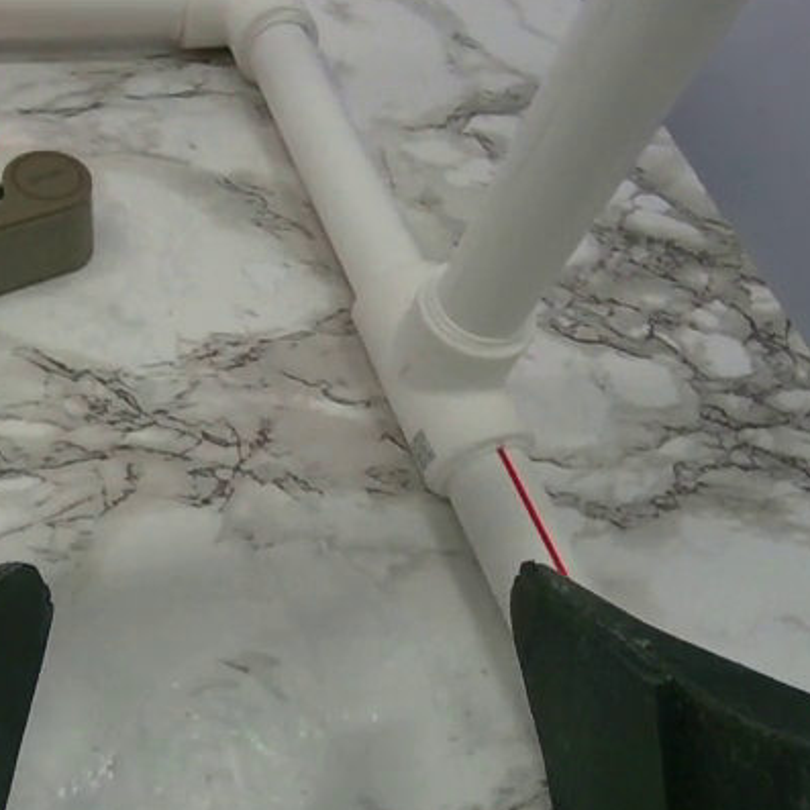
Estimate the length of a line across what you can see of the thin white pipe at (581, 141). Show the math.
Actual span ~ 2.4 cm
Edges: (531, 107), (627, 172)
Apparent span = sqrt((627 - 531)**2 + (172 - 107)**2) = 116 px
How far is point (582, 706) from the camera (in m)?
0.111
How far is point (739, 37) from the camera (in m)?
0.377
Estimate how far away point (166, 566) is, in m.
0.213
